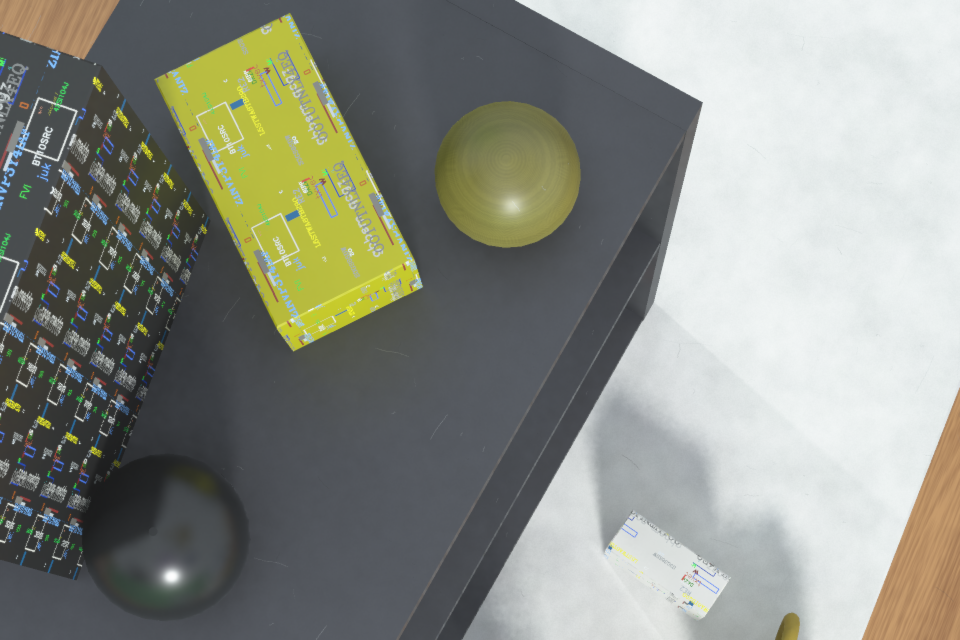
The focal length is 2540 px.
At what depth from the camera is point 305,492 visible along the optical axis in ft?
3.823

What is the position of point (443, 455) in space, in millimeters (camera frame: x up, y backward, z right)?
(-62, -1166, -17)

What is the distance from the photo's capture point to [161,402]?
1.173m

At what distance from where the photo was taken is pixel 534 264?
1178mm

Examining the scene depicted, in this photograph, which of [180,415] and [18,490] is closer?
[18,490]

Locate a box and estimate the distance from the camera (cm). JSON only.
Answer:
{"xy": [290, 182], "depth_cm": 111.3}

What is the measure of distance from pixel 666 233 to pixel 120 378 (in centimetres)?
45.6

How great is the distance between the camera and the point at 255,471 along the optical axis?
1.167 m

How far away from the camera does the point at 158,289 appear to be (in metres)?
1.122

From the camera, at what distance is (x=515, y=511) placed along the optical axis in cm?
173.2

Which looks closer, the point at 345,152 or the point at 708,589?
the point at 345,152

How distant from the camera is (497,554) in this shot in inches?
68.05

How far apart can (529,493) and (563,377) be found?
0.290 meters

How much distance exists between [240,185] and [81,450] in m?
0.136

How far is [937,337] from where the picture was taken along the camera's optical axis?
1758 mm

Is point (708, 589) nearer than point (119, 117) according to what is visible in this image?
No

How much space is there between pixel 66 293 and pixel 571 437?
2.668ft

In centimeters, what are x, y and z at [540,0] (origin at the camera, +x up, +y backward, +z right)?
(22.6, -180.3, 4.3)
